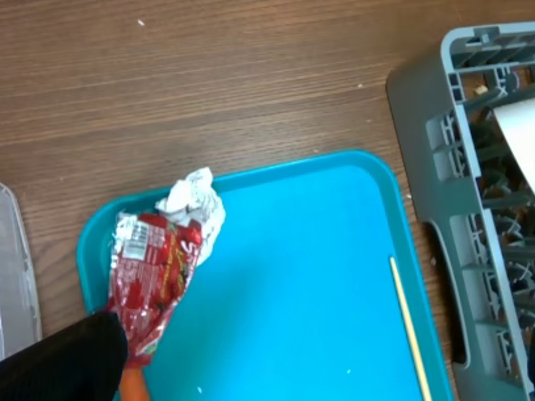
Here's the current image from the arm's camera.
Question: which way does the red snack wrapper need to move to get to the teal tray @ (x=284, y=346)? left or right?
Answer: Right

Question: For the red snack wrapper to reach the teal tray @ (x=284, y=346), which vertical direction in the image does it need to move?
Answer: Down

